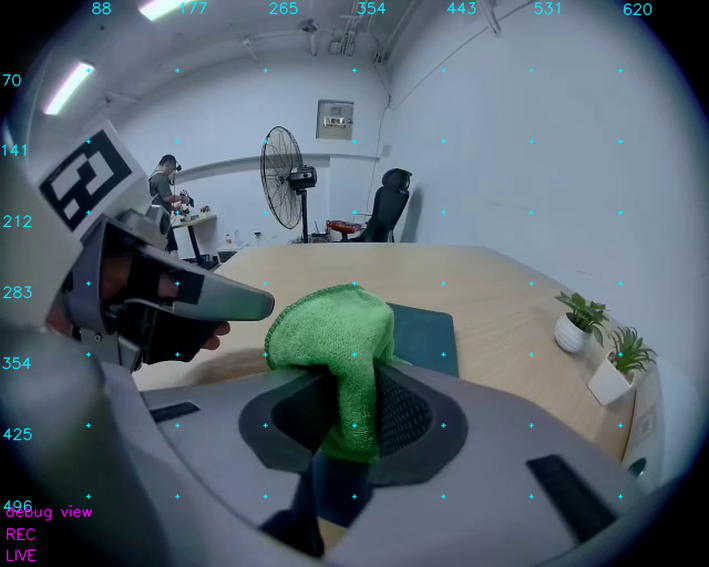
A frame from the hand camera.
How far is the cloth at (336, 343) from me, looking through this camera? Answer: Around 0.076 metres
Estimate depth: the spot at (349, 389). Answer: Around 0.076 metres
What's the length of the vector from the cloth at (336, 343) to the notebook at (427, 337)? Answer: Around 0.123 metres
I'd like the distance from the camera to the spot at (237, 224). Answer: Around 2.102 metres
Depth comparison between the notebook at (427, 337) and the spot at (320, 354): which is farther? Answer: The notebook at (427, 337)
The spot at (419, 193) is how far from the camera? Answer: Around 1.349 metres
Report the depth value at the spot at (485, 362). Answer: Around 0.150 metres
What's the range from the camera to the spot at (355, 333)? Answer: Around 0.083 metres
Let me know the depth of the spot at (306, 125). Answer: Around 1.642 metres
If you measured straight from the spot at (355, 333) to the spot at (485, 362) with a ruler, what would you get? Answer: Around 0.174 metres
